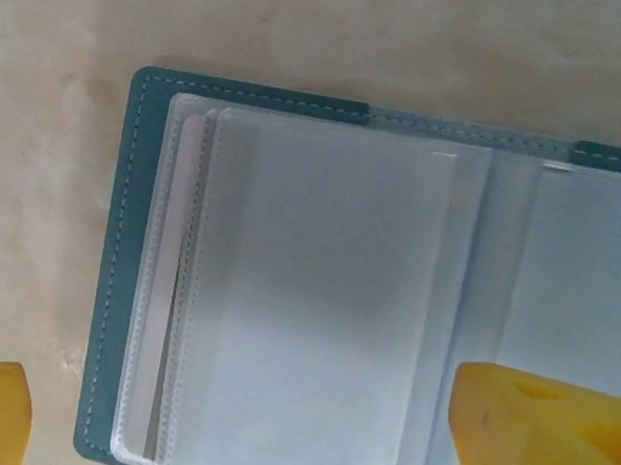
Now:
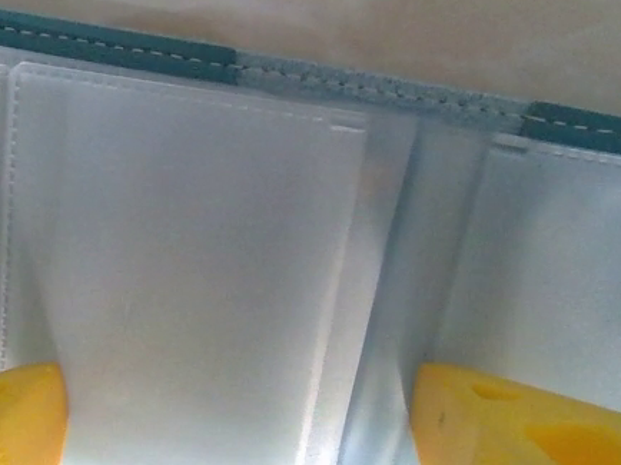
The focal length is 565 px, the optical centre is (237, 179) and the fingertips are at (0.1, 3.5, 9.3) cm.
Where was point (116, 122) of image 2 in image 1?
[288, 149]
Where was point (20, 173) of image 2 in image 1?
[217, 188]
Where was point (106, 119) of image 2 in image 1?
[281, 147]
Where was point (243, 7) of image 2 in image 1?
[379, 80]
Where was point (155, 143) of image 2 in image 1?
[313, 164]
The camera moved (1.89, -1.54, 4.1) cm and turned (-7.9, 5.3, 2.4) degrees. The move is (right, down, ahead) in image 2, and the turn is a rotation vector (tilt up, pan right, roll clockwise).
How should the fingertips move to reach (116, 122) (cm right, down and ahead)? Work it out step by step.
In image 1: (288, 149)
Lens distortion: small
Without the rotation = (288, 149) rotated by (7.9, -5.3, -2.4) degrees = (233, 69)
Parallax in x = 233 − 116 = 117 px
Pixels from centre = 233 − 237 = -4 px
Depth = (focal length × move right − pixels from centre × move ahead) / parallax = (565 × 1.89 − (-4) × 4.1) / 117 = (1067.85 − (-16.4)) / 117 = 1084.25 / 117 = 9.3 cm
Right of the camera = (x − centre x) × depth / focal length = (116 − 237) × 9.3 / 565 = -2.0 cm
Down from the camera = (y − centre y) × depth / focal length = (122 − 179) × 9.3 / 565 = -0.9 cm
From the fingertips = (right, down, depth) − fingertips = (-2.0, -0.9, 9.3) − (0.1, 3.5, 9.3) = (-2.1, -4.4, 0.0) cm
Would the fingertips close on that exact spot? no
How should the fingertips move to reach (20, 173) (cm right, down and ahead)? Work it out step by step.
In image 1: (217, 188)
Lens distortion: small
Without the rotation = (217, 188) rotated by (7.9, -5.3, -2.4) degrees = (163, 111)
Parallax in x = 163 − 20 = 143 px
Pixels from centre = 163 − 237 = -74 px
Depth = (focal length × move right − pixels from centre × move ahead) / parallax = (565 × 1.89 − (-74) × 4.1) / 143 = (1067.85 − (-303.4)) / 143 = 1371.25 / 143 = 9.6 cm
Right of the camera = (x − centre x) × depth / focal length = (20 − 237) × 9.6 / 565 = -3.7 cm
Down from the camera = (y − centre y) × depth / focal length = (173 − 179) × 9.6 / 565 = -0.1 cm
From the fingertips = (right, down, depth) − fingertips = (-3.7, -0.1, 9.6) − (0.1, 3.5, 9.3) = (-3.8, -3.6, 0.3) cm
Would the fingertips close on that exact spot? no
